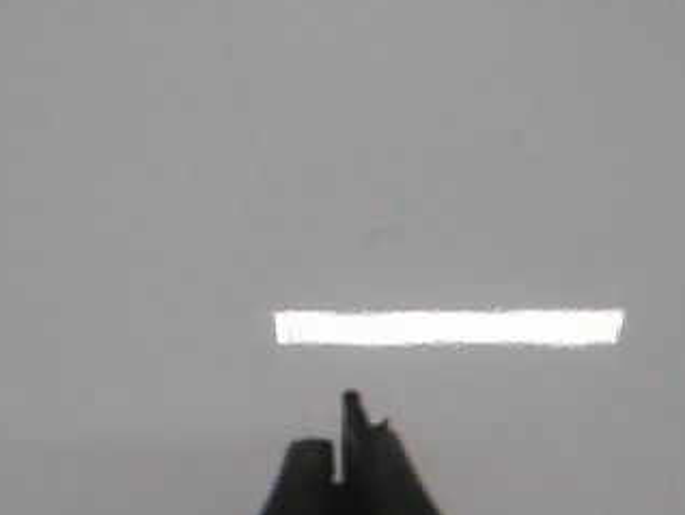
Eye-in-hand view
Tell me the distance from the viewpoint to the point at <37, 113>. I need it in centimetres. Reply in plain English.
Looks like 33.9 cm.
Let me know the depth of the point at <22, 410>. I need it in centimetres. Reply in plain English.
Approximately 32.9 cm.
How much distance separates the camera from the point at <612, 214> in centimetres? Reply in plain English.
Looks like 33.1 cm.
Where along the depth axis is the point at <296, 257>, counting from the camera in centimetres? Reply in plain English.
The camera is 33.2 cm from the point at <296, 257>.
How far is the point at <39, 382> from where the picture was taken in centimetres? Reply in plain English.
32.9 cm from the camera.
What is the depth value of the point at <563, 285> in centimetres? Reply in plain English.
Depth: 32.9 cm.
depth from camera for the point at <11, 26>
I need it in centimetres. Reply in plain English.
34.2 cm, roughly.
